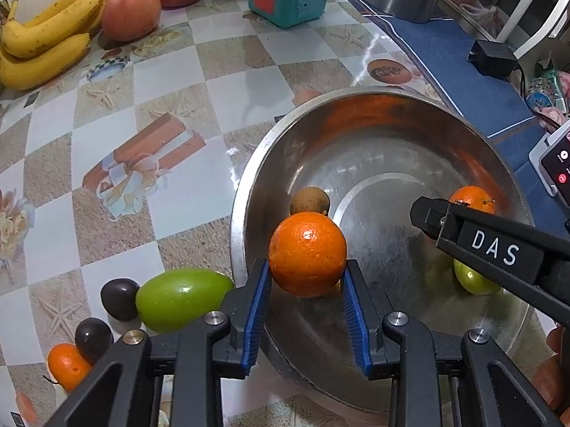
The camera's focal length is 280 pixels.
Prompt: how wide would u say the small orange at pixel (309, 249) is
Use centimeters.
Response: 3.2

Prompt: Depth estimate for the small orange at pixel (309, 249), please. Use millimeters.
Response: 104

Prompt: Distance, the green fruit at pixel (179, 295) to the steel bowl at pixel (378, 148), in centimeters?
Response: 17.5

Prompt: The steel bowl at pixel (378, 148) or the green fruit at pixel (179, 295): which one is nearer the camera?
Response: green fruit

